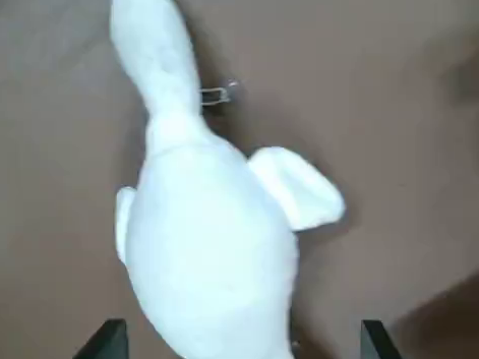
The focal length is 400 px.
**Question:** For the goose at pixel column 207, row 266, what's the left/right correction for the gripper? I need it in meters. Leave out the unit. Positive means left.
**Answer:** 0.025

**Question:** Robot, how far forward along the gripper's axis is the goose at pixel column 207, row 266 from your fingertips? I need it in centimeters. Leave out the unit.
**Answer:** 6.0

